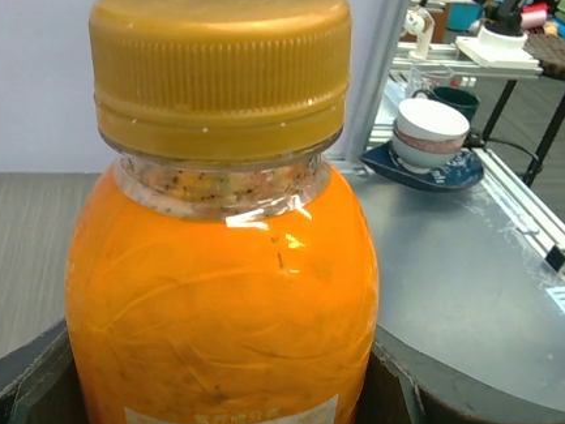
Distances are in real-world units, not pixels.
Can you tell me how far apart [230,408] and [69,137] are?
2.545 feet

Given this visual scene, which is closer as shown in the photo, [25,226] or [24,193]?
[25,226]

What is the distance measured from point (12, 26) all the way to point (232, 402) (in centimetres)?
73.8

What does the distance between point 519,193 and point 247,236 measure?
0.899 meters

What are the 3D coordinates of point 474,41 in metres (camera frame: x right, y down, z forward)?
(0.464, -0.415, 1.331)

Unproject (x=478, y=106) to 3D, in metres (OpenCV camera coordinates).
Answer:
(0.349, -0.188, 0.973)

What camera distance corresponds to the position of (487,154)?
0.989 metres

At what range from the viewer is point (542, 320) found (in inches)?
26.06

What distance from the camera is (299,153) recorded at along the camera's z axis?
0.079 meters

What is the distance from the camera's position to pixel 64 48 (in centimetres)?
69.9

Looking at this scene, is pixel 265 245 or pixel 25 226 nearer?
pixel 265 245

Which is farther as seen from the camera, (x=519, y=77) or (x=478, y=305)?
(x=519, y=77)

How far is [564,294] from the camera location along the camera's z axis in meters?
0.708

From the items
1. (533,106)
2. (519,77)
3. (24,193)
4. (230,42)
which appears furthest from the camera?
(533,106)

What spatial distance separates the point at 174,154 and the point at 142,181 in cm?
1.1

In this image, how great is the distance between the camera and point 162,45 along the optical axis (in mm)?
66

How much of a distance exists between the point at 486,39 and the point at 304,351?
4.588 ft

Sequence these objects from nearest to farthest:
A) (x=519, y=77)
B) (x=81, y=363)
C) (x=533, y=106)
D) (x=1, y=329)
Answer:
(x=81, y=363)
(x=1, y=329)
(x=519, y=77)
(x=533, y=106)

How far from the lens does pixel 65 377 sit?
0.095 m

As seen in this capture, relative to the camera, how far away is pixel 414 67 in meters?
1.189

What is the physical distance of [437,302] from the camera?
0.658 meters

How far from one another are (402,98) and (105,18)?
1111 mm

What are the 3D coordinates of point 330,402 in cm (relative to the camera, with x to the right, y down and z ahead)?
(0.9, 3.5, 9.4)
